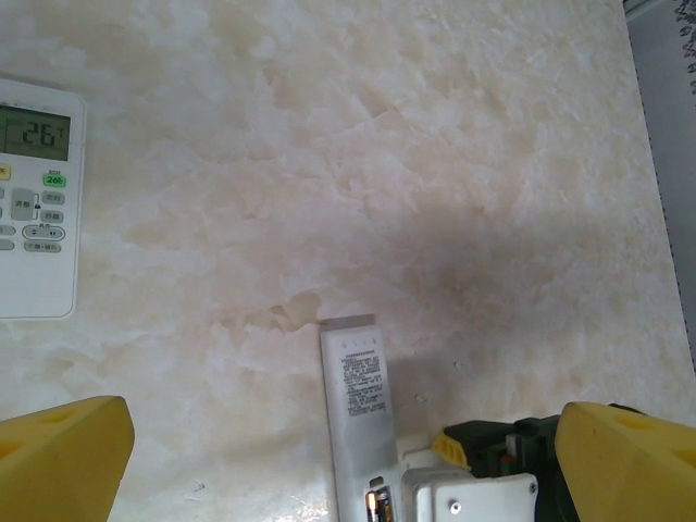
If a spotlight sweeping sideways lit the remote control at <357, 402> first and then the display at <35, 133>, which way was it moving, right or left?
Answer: Left
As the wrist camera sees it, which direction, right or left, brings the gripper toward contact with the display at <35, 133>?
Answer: Left
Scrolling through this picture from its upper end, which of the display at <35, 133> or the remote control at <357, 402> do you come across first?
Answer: The display
